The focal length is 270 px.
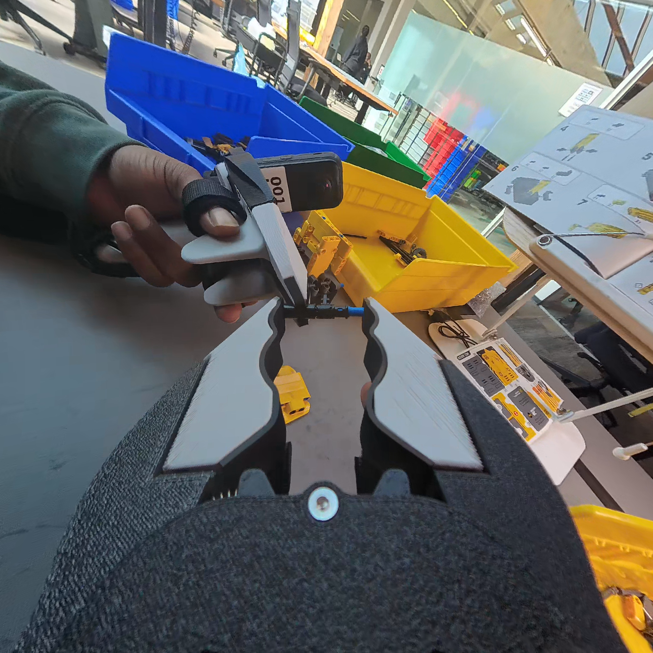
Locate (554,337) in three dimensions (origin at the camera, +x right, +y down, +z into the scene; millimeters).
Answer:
(2287, 111, 2748)

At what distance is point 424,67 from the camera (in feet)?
14.46

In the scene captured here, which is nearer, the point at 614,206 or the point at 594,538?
the point at 594,538

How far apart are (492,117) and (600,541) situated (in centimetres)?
507.6

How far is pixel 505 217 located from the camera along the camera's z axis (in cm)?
33.3

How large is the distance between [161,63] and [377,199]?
343mm

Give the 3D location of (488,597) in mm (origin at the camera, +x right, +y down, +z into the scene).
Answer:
(24, 41, 41)

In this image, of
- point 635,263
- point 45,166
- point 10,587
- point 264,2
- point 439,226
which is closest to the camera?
point 10,587

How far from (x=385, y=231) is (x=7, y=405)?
1.726 feet

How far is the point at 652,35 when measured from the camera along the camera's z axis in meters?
2.86

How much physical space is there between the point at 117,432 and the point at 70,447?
2.0 centimetres

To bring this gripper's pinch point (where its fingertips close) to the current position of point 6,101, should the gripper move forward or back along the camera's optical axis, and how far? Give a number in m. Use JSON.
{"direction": "forward", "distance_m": 0.022}

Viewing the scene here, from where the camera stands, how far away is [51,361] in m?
0.17

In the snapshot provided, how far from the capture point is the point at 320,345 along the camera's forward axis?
28.0 centimetres

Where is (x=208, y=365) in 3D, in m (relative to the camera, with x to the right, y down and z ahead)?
(-0.039, 0.013, 0.090)

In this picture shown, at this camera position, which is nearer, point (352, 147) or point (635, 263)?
point (635, 263)

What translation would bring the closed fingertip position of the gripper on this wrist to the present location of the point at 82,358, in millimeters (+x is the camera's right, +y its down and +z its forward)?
(-158, 35, 25)

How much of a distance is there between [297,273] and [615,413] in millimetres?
2986

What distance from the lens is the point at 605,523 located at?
0.15 meters

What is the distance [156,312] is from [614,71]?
209.42 inches

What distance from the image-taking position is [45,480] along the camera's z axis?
13.5 cm

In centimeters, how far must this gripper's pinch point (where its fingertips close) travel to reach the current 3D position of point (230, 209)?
8.0

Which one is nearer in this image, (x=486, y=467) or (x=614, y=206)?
(x=486, y=467)

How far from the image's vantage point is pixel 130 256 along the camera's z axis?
177 mm

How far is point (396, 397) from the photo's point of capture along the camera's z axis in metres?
0.08

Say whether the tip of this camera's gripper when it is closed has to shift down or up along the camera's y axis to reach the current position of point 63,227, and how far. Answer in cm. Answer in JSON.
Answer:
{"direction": "up", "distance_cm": 7.0}

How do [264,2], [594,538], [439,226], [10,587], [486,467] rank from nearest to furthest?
[486,467] < [10,587] < [594,538] < [439,226] < [264,2]
